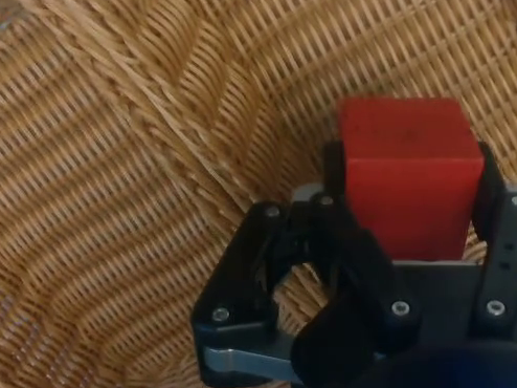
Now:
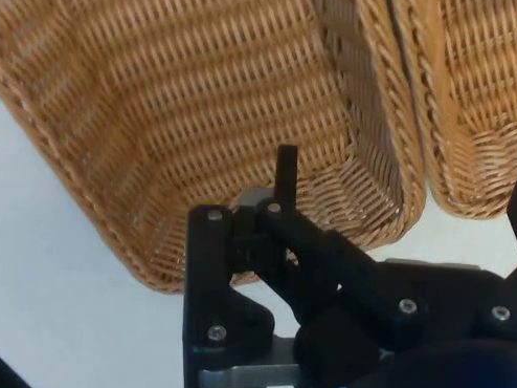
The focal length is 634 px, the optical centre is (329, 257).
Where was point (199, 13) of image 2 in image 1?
[88, 215]
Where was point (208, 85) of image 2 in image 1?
[121, 271]
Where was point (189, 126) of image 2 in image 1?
[117, 308]
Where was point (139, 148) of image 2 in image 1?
[79, 334]
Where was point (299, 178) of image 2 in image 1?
hidden
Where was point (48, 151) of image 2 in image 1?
out of view
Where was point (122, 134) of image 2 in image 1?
[57, 328]
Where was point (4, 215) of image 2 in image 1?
out of view
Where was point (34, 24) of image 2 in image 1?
out of view
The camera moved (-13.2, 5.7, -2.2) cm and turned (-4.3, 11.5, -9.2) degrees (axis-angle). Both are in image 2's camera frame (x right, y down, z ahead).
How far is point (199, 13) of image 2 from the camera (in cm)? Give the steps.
In image 1: (88, 215)
Lens distortion: small
Corrected for the turn = (88, 215) rotated by (4.3, -11.5, 9.2) degrees = (-60, 106)
Disparity in x = -60 - 199 = -259 px
Pixels from centre = -60 - 329 = -389 px
Depth = (focal length · move right - pixels from centre · move ahead) / disparity = (634 · (-13.2) - (-389) · (-2.2)) / (-259) = (-8368.8 - 855.8) / (-259) = -9224.6 / (-259) = 35.6 cm
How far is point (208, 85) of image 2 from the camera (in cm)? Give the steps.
In image 1: (121, 271)
Lens distortion: small
Corrected for the turn = (121, 271) rotated by (4.3, -11.5, 9.2) degrees = (-28, 175)
Disparity in x = -28 - 208 = -236 px
Pixels from centre = -28 - 329 = -357 px
Depth = (focal length · move right - pixels from centre · move ahead) / disparity = (634 · (-13.2) - (-357) · (-2.2)) / (-236) = (-8368.8 - 785.4) / (-236) = -9154.2 / (-236) = 38.8 cm
